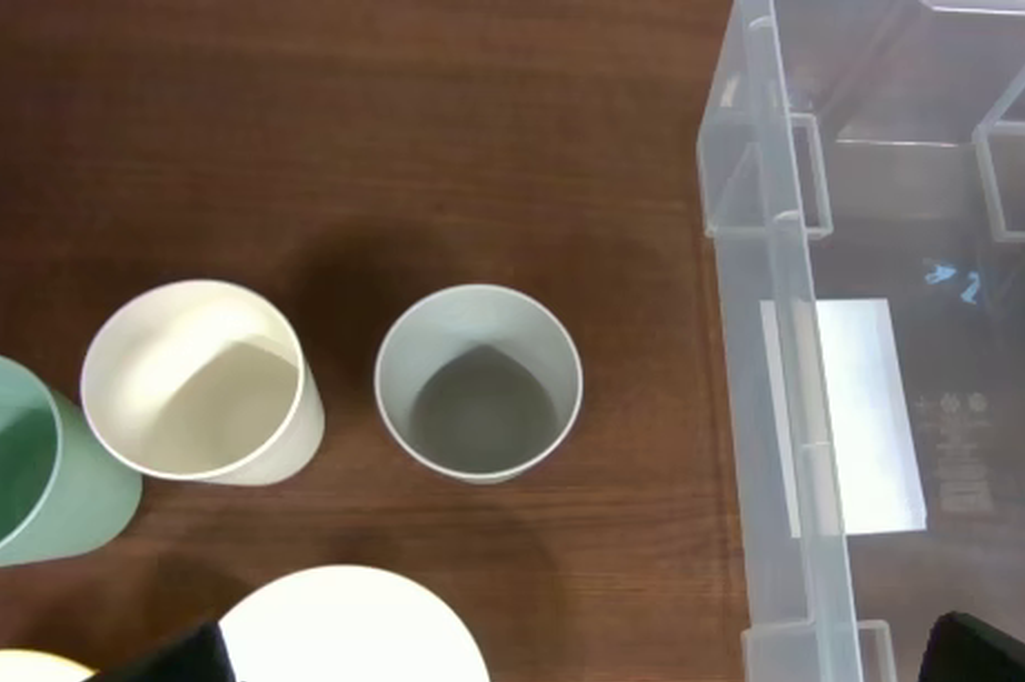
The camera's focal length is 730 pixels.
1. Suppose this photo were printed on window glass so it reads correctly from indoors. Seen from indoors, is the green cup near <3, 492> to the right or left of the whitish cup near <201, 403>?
Left
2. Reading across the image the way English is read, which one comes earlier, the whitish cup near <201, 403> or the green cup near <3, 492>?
The green cup
